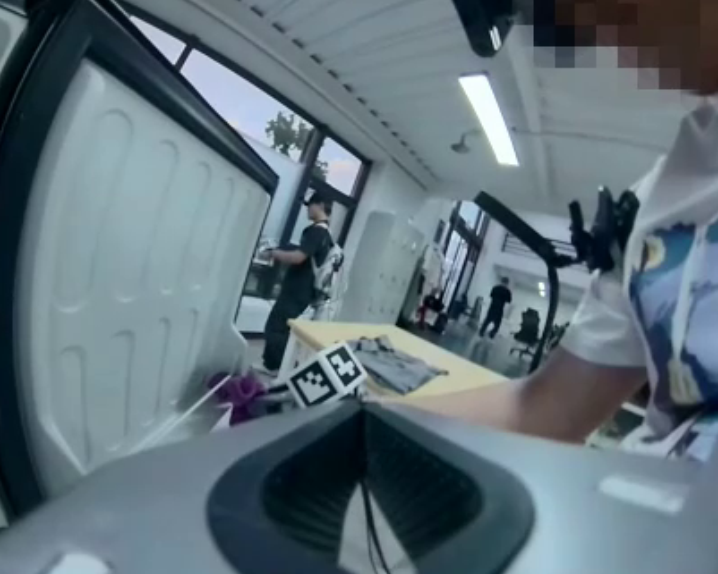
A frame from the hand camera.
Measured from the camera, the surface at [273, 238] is 272 centimetres away.
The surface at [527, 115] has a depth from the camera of 157 centimetres.
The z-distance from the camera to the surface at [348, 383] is 35 centimetres.
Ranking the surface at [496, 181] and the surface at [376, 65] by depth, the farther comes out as the surface at [496, 181].
